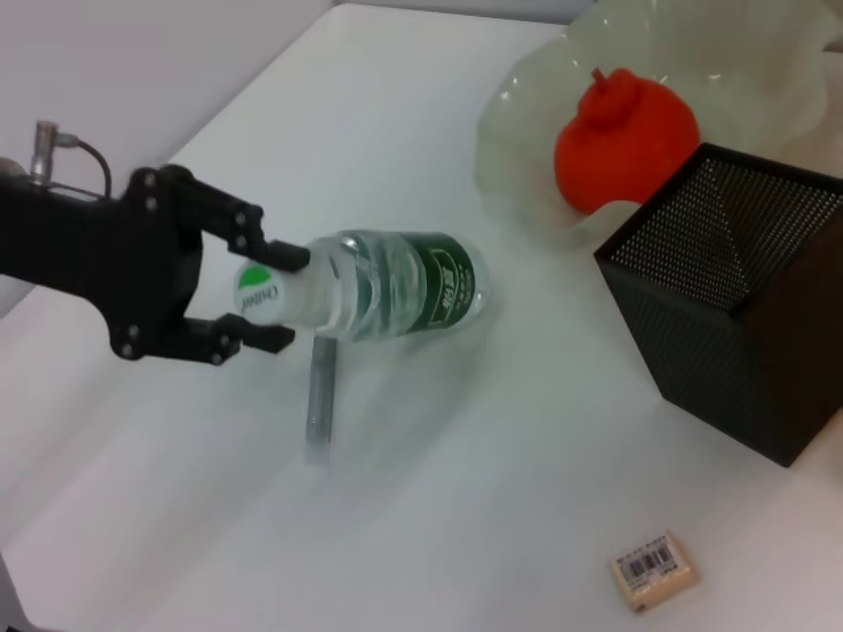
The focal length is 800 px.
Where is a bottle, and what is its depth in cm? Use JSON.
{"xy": [370, 283], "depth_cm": 38.4}
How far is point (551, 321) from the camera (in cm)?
46.9
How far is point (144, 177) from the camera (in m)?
0.331
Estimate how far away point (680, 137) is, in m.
0.466
